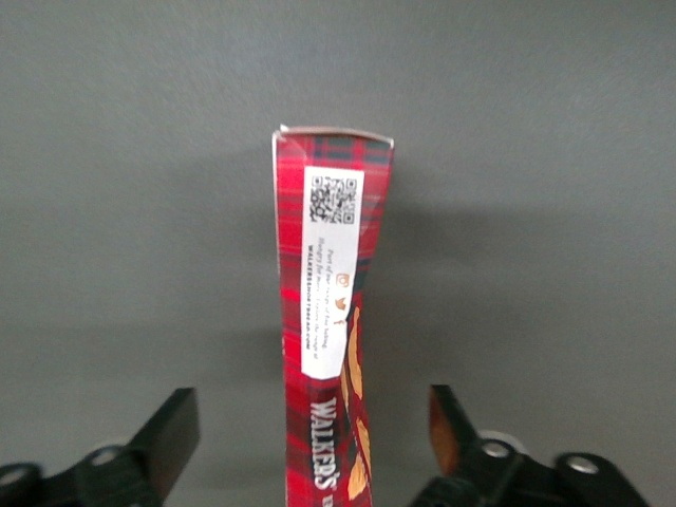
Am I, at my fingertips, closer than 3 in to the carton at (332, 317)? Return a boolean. True
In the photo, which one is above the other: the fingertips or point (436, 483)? The fingertips
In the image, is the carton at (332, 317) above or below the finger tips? Above
